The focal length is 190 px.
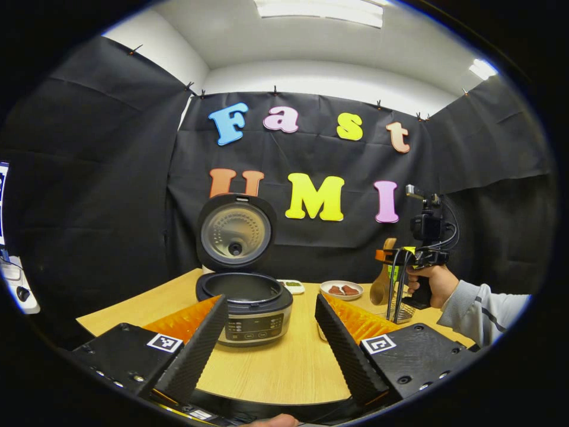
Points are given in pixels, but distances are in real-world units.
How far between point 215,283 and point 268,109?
1256 millimetres

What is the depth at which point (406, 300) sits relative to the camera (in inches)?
11.65

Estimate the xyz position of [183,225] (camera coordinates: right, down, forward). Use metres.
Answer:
(-0.621, 0.080, 1.047)

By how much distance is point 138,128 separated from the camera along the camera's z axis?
0.751 m

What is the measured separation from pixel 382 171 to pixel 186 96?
1555 mm

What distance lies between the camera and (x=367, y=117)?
1.167m

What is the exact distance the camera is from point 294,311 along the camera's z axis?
59.6 cm

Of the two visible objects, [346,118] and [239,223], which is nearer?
[239,223]

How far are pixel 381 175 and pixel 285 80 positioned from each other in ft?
3.737

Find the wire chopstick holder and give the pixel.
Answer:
[405,311]

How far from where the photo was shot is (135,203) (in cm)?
81.9

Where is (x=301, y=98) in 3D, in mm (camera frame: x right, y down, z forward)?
(128, -957, 1144)

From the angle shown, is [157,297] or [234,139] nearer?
[157,297]

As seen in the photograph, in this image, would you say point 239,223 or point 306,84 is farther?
point 306,84

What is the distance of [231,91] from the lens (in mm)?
1143

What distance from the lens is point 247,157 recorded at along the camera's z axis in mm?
1142

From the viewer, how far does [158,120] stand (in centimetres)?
86.3

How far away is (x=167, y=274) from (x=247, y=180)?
0.877 metres
